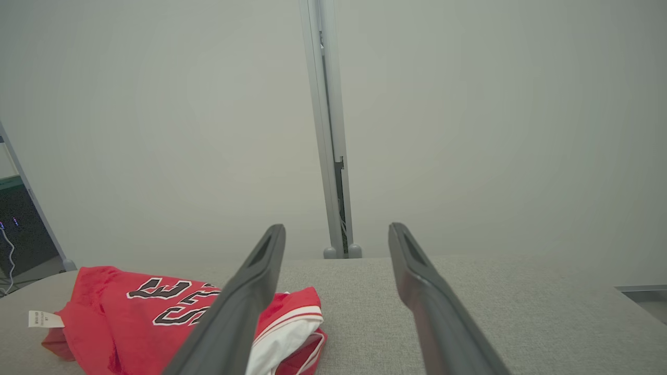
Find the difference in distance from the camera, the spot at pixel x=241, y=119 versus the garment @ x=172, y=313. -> approx. 39.7 cm
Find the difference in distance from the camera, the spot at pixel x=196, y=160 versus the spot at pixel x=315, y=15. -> approx. 14.2 cm
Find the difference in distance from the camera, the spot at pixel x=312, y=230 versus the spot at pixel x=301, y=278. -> approx. 33.9 cm
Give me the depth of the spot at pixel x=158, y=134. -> approx. 70.3 cm
